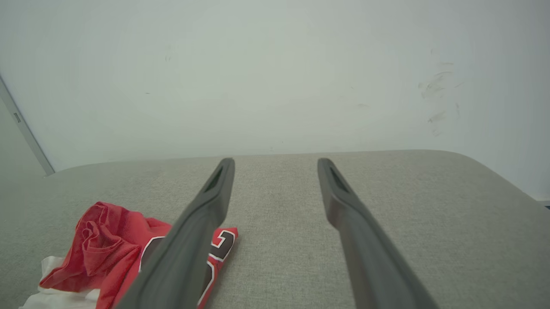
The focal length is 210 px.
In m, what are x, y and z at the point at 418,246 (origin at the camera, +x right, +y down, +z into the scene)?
(0.169, 0.111, 0.236)

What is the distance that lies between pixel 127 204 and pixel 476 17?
0.85 m

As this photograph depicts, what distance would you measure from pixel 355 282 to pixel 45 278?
291 millimetres

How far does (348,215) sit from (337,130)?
1.917 feet

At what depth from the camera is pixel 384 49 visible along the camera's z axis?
524 millimetres

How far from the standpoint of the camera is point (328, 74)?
1.865 ft

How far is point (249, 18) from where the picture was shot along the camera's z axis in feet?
1.78

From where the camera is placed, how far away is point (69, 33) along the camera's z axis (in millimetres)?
629

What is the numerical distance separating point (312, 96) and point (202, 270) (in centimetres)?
58.3

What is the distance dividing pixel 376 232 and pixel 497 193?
400 millimetres

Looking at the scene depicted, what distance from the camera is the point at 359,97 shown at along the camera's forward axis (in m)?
0.58

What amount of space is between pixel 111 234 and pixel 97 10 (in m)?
0.70

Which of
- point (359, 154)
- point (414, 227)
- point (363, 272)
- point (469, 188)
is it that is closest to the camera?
point (363, 272)

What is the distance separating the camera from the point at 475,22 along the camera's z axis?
469 millimetres

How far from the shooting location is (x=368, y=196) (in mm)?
321

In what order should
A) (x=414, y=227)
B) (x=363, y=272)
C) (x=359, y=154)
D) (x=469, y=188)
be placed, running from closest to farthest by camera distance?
(x=363, y=272) < (x=414, y=227) < (x=469, y=188) < (x=359, y=154)

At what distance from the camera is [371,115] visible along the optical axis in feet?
1.95

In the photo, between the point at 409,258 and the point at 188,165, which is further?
the point at 188,165

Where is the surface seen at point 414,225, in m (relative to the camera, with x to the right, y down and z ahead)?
(0.183, 0.095, 0.265)

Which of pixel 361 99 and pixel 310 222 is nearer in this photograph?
pixel 310 222

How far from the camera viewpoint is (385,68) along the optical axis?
0.54 meters

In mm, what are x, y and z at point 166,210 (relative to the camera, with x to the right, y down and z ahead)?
(-174, 96, 339)

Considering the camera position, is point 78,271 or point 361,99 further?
point 361,99
